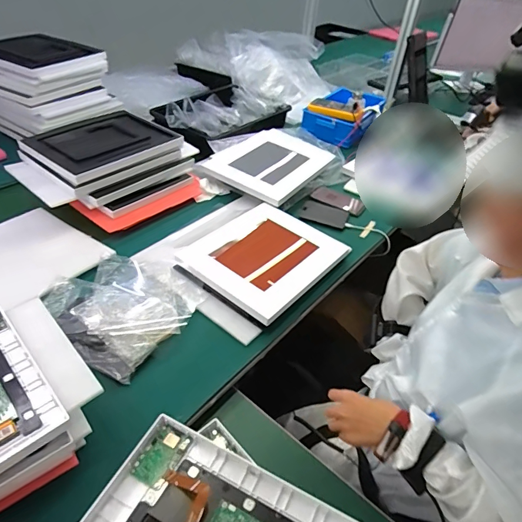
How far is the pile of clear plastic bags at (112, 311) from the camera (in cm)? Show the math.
Edges: (172, 267), (82, 359)
Real size across the line of sight ≈ 24.3 cm
Apparent size = √((172 − 82)² + (359 − 267)²) = 129 px
Focal length ≈ 400 px
Distance = focal length × real size / apparent size = 400 × 24.3 / 129 = 75.3 cm
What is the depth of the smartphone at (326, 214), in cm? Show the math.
Edges: (300, 208), (346, 222)
Real size across the line of sight ≈ 12.6 cm
Apparent size = √((346 − 300)² + (222 − 208)²) = 48 px
Distance = focal length × real size / apparent size = 400 × 12.6 / 48 = 105.0 cm
